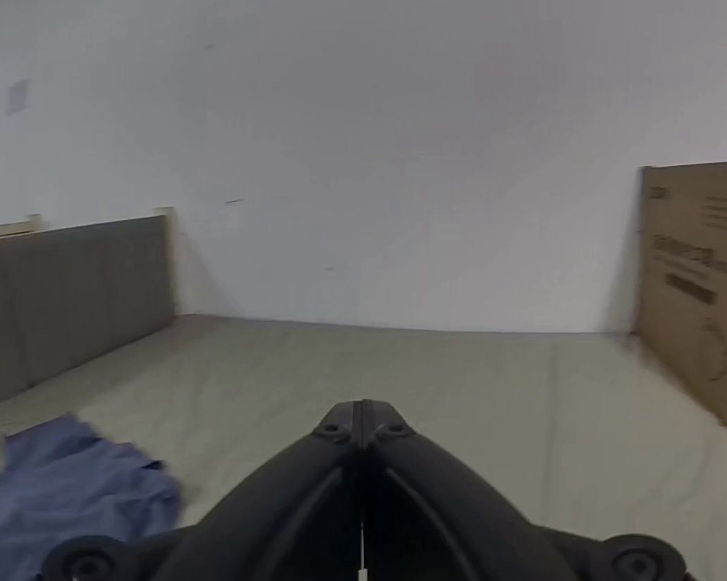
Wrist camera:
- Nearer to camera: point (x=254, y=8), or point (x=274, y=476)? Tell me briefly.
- Point (x=274, y=476), I think.
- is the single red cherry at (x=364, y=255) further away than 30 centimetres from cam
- I can't spot any single red cherry.
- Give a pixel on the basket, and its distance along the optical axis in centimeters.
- I don't see the basket anywhere in the frame.
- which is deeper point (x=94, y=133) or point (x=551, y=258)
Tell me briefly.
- I'd go with point (x=94, y=133).
